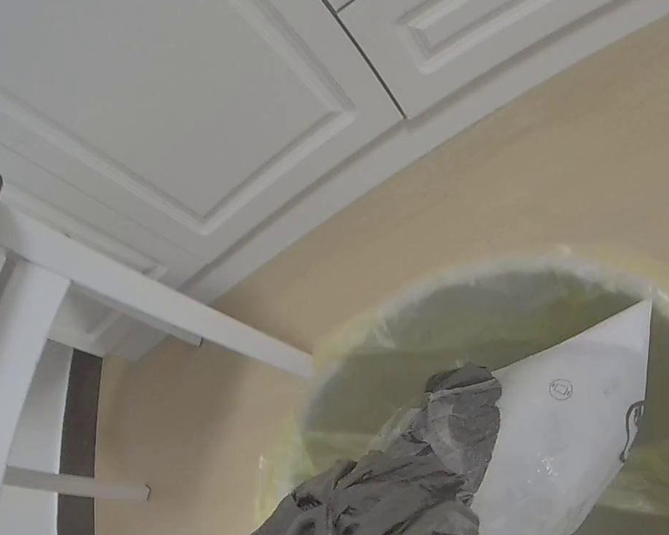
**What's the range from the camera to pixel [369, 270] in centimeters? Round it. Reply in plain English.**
Pixel [369, 270] lies at roughly 55 centimeters from the camera.

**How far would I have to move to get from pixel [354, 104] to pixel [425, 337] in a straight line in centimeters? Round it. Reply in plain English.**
The distance separating pixel [354, 104] and pixel [425, 337] is roughly 39 centimeters.

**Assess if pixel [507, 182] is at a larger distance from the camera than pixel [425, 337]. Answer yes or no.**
yes

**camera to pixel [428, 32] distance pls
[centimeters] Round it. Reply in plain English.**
Pixel [428, 32] lies at roughly 43 centimeters from the camera.

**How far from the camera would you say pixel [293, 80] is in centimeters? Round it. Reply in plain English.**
Relative to the camera, pixel [293, 80] sits at a depth of 45 centimeters.

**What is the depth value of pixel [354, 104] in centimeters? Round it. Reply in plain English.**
Pixel [354, 104] has a depth from the camera of 49 centimeters.

